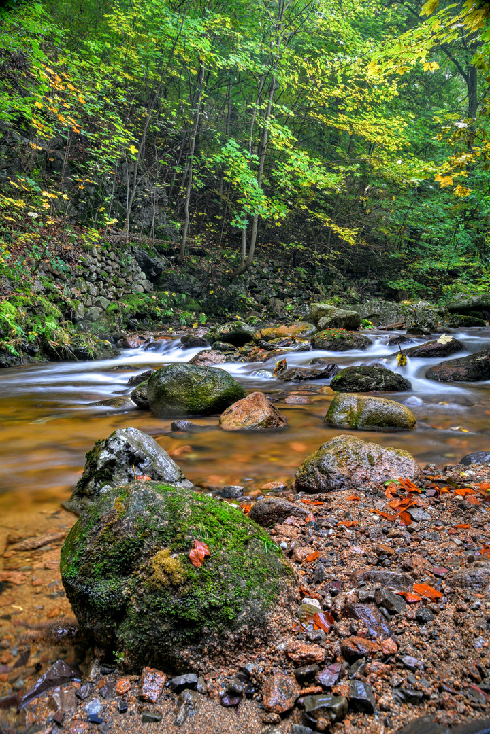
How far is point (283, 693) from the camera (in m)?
1.37
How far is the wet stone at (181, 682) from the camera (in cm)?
145.9
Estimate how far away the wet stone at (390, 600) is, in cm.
171.2
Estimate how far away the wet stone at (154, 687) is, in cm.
146.9
